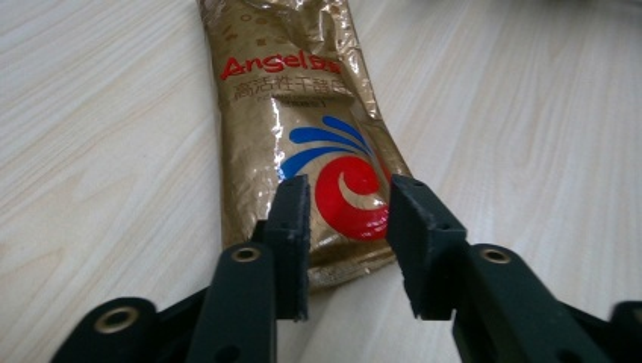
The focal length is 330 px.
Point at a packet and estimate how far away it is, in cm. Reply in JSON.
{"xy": [303, 127], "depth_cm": 14.4}
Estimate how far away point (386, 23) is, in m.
0.226
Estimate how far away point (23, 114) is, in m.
0.167
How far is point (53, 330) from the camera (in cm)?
12.2
